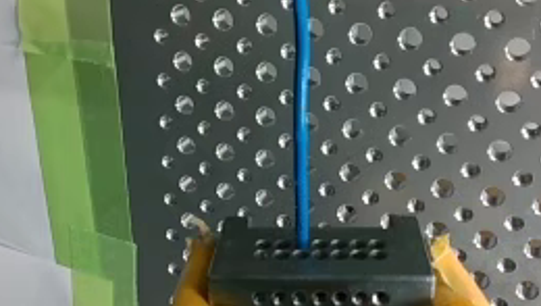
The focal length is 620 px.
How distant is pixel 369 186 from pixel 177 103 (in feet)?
0.314

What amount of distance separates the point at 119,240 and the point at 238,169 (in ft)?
0.283

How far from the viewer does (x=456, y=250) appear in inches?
10.44

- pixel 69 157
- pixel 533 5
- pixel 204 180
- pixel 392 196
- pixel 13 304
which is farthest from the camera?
pixel 13 304

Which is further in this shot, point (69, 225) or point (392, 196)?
point (69, 225)

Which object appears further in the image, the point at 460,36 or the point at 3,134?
the point at 3,134

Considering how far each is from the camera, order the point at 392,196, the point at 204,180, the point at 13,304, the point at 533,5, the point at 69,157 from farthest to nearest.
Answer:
the point at 13,304
the point at 69,157
the point at 204,180
the point at 392,196
the point at 533,5

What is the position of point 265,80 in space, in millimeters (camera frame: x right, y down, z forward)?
(-2, -31, 271)

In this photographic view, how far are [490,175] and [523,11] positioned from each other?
6.5cm

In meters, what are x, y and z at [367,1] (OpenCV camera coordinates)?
(0.038, -0.059, 0.244)

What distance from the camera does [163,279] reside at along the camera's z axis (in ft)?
1.094

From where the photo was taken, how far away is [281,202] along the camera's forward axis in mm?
290

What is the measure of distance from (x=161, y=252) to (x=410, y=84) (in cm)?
15.9

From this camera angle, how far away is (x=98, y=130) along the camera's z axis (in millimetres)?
314

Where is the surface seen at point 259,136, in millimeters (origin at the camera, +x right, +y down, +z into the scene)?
(-5, -7, 282)

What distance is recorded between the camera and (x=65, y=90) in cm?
31.3

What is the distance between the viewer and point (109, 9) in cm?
28.8

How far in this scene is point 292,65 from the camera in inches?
10.43

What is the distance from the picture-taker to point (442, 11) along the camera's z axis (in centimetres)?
23.4

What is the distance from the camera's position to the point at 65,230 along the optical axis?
34.6cm

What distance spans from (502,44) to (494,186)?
0.187 ft

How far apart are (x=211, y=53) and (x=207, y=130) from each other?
0.037 metres

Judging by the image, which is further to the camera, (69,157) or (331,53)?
(69,157)
